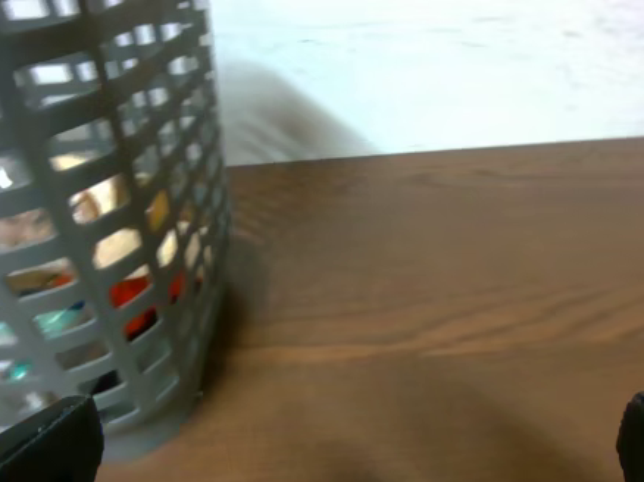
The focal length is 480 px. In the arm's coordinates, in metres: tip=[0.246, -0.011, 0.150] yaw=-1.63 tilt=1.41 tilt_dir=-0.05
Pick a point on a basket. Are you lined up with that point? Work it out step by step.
Basket: pixel (65, 204)
Going straight down, the gripper lands: below the image
Gap right in the image: about -0.107 m
Gap up in the image: about 0.094 m
Image right, in the arm's axes = (cos(yaw), sin(yaw)) = (cos(-1.63), sin(-1.63)) = (-0.059, -0.998)
Image up, in the arm's axes = (-sin(yaw), cos(yaw)) = (0.998, -0.059)
Move = gap right * image right + gap up * image up = -0.107 * (-0.059, -0.998) + 0.094 * (0.998, -0.059) = (0.100, 0.101) m
New position = tip + move = (0.246, -0.011) + (0.100, 0.101) = (0.346, 0.090) m
Distance to move = sqrt(0.100^2 + 0.101^2) = 0.142 m
Lined up (within 0.02 m)? 0.142 >= 0.02, so no
